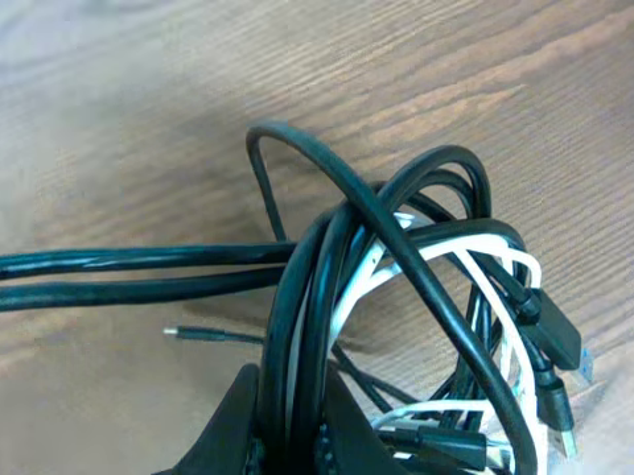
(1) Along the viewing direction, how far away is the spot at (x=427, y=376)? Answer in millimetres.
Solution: 253
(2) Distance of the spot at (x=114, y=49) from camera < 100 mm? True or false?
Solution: false
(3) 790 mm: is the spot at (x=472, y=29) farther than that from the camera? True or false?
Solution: false
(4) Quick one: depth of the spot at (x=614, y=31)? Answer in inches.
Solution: 12.7
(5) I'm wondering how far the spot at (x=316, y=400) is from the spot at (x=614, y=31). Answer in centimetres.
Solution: 37.6
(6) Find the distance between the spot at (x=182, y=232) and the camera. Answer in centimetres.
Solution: 28.5
